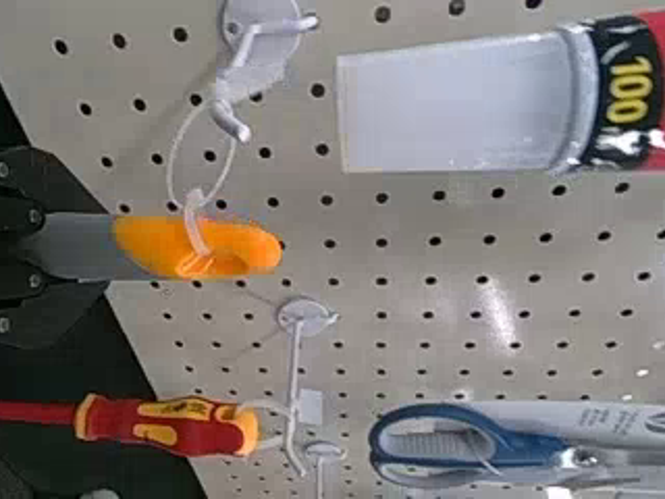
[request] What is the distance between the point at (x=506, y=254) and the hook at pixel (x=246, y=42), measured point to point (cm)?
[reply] Approximately 17.7 cm.
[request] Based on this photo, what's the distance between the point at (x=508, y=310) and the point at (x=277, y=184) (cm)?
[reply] About 16.1 cm, straight-line.
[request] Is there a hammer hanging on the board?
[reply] No, there is no hammer in view.
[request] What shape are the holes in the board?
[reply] The holes in the board are round.
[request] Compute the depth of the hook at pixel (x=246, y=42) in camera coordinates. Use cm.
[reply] Estimated at 16.4 cm.
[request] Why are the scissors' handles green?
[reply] They're not green, they're blue.
